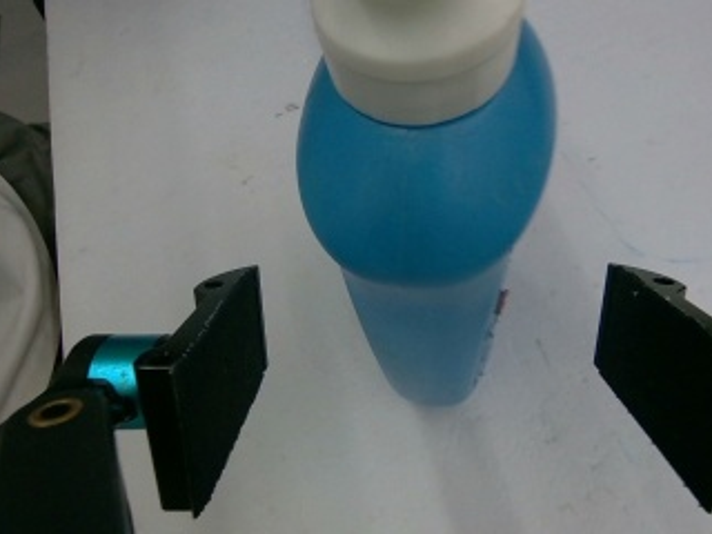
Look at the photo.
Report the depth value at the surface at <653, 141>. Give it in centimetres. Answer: Its depth is about 26.4 centimetres.
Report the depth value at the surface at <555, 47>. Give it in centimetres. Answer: Its depth is about 30.2 centimetres.
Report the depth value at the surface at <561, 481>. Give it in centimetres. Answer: Its depth is about 20.5 centimetres.
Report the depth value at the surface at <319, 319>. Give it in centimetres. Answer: Its depth is about 25.4 centimetres.
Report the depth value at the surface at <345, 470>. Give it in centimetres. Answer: Its depth is about 22.2 centimetres.
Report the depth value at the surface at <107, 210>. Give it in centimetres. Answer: Its depth is about 30.6 centimetres.
